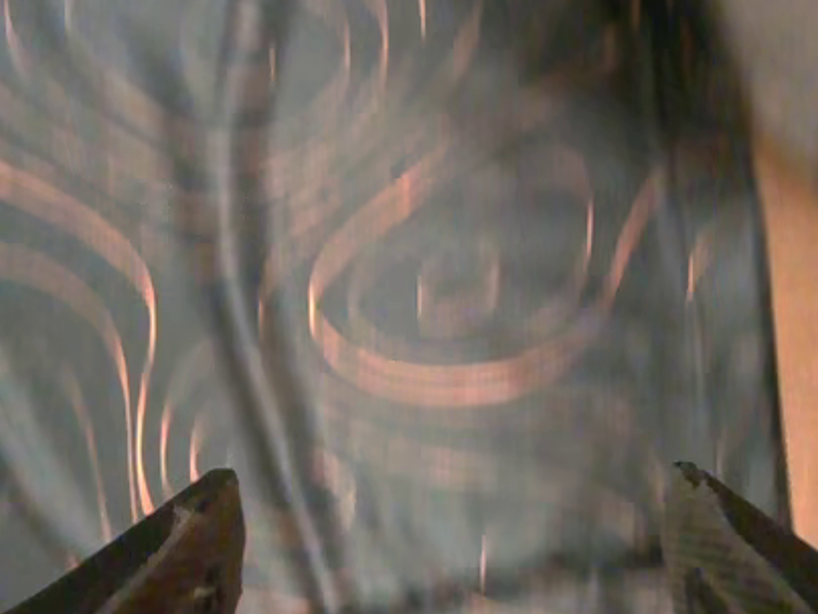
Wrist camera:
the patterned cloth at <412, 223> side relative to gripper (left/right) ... left
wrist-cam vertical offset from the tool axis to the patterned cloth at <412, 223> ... 0.8 cm up
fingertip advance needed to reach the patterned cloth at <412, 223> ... 10.4 cm
